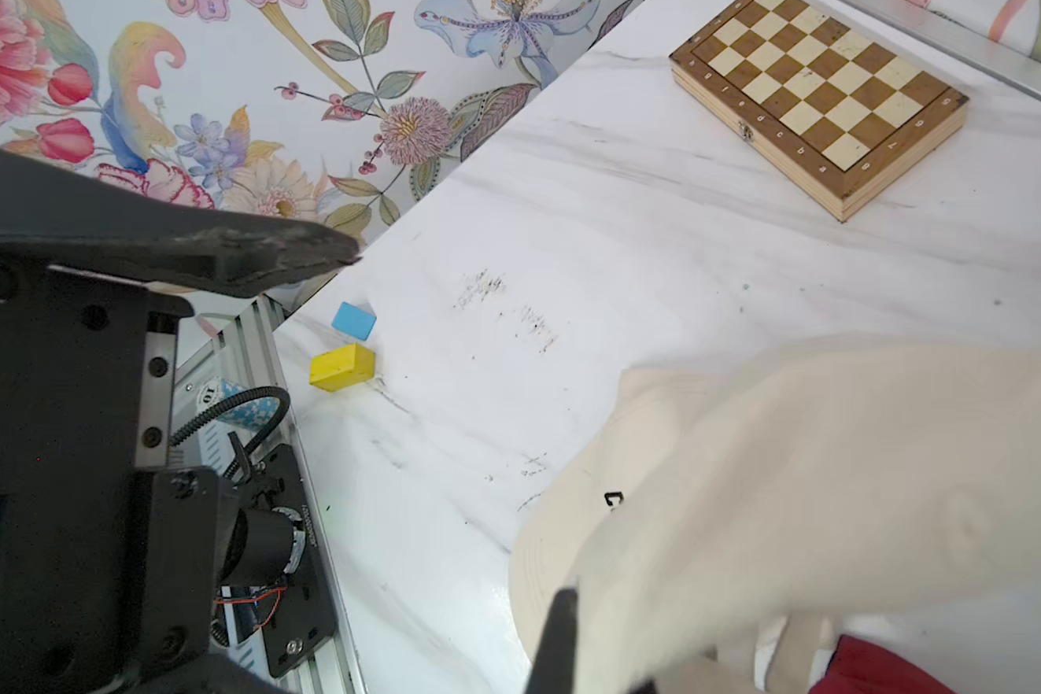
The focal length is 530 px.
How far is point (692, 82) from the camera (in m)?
0.52
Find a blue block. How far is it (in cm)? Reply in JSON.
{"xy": [354, 323], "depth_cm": 58.9}
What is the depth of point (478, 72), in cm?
65.4
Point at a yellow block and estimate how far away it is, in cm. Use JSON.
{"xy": [338, 369], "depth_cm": 54.9}
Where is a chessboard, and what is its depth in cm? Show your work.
Pixel: (836, 107)
Edge pixels: (763, 153), (862, 34)
Span in pixels = sqrt((862 - 763)^2 + (153 - 34)^2) = 155 px
Physical span: about 12.8 cm
Distance = focal length * physical span / span in pixels = 530 * 12.8 / 155 = 43.8 cm
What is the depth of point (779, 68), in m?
0.48
